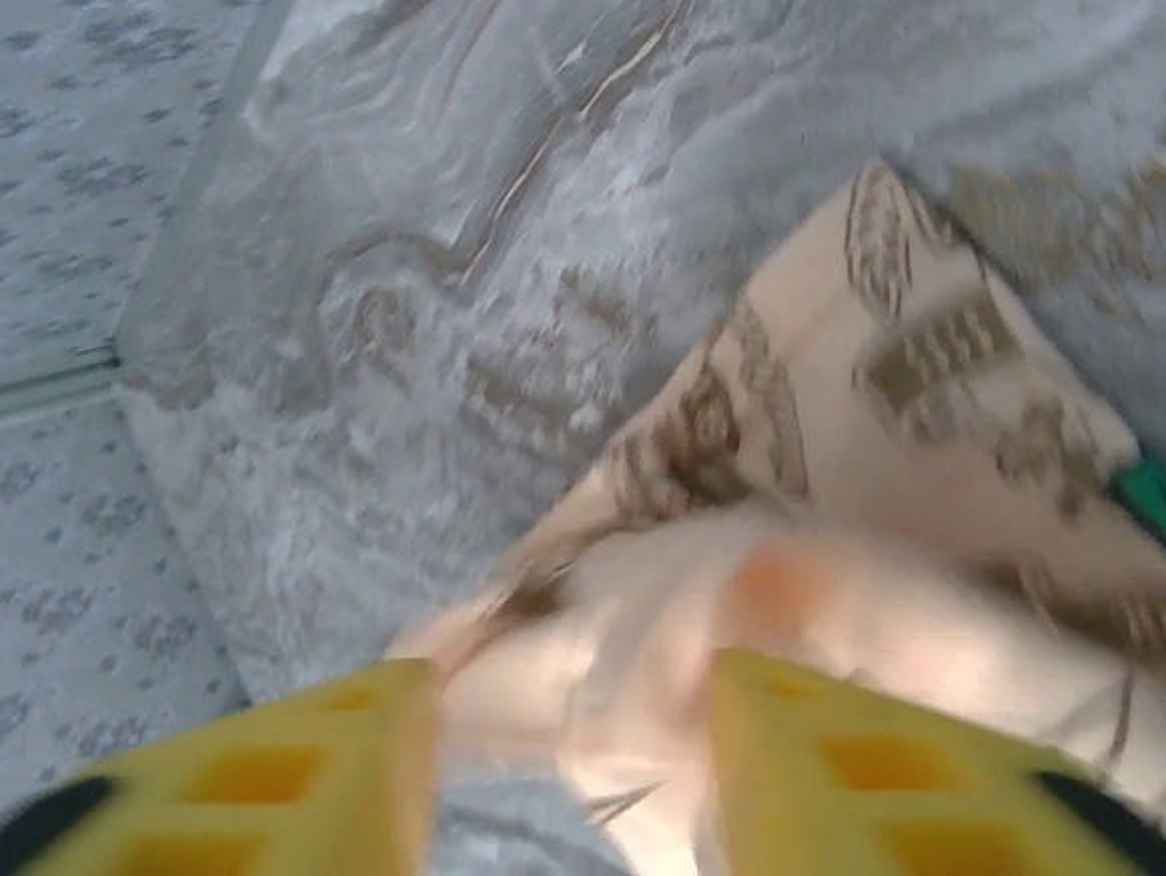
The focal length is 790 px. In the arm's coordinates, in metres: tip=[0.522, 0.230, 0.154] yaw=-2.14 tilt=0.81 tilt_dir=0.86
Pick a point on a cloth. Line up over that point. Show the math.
Cloth: at (856, 490)
Going straight down, the gripper lands at: (975, 411)
Offset right in the picture ≈ -0.025 m
Offset up in the picture ≈ -0.028 m
Picture right, in the arm's axes = (cos(yaw), sin(yaw)) = (cos(-2.14), sin(-2.14)) = (-0.539, -0.842)
Picture up, in the arm's axes = (-sin(yaw), cos(yaw)) = (0.842, -0.539)
Move = offset right * picture right + offset up * picture up = -0.025 * (-0.539, -0.842) + (-0.028) * (0.842, -0.539) = (-0.010, 0.036) m
Target = tip + move = (0.522, 0.230) + (-0.010, 0.036) = (0.512, 0.266) m
Length of the move = sqrt((-0.010)^2 + 0.036^2) = 0.037 m
Already lined up (within 0.02 m)? 0.037 >= 0.02, so no
